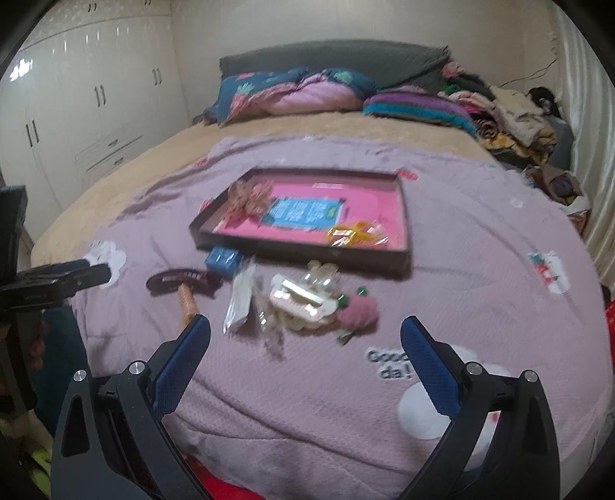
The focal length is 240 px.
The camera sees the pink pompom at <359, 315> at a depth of 21 centimetres.
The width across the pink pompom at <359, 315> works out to 4 centimetres.
